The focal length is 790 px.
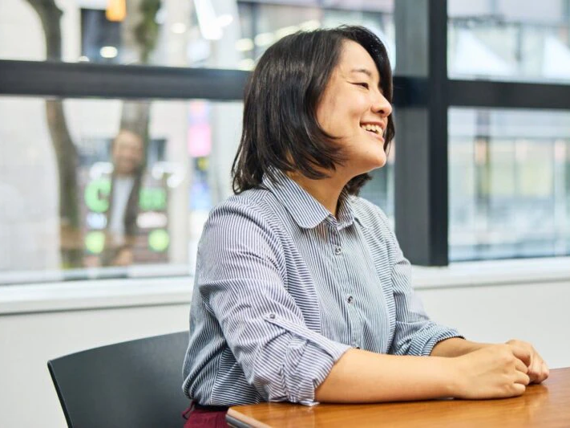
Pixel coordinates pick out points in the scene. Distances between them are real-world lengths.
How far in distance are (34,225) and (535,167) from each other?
2.08 m

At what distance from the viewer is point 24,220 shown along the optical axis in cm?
265

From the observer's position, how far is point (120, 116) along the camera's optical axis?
9.06 feet

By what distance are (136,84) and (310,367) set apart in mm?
1614

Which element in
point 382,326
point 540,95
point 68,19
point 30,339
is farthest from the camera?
point 540,95

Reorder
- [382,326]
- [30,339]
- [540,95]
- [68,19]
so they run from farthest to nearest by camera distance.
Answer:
1. [540,95]
2. [68,19]
3. [30,339]
4. [382,326]

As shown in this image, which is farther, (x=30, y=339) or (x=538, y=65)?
(x=538, y=65)

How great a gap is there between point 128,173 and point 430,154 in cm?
109

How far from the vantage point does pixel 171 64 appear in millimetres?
2791

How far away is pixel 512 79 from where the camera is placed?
330 centimetres

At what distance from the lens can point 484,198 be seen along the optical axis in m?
3.30

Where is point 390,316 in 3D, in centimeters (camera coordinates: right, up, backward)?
(21, -20, -157)

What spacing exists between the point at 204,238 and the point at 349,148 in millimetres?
331

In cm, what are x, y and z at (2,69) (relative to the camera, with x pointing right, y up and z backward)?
(-85, 43, -238)

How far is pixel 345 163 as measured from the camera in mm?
1498

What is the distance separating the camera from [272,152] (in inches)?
59.5

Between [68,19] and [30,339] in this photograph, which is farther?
[68,19]

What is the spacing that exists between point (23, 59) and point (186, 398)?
138 cm

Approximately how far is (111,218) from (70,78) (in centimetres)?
53

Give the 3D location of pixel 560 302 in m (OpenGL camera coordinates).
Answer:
(1.04, -0.33, -2.97)

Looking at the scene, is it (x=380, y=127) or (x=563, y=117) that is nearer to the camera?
(x=380, y=127)

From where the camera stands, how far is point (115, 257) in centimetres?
274

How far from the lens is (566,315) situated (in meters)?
2.97
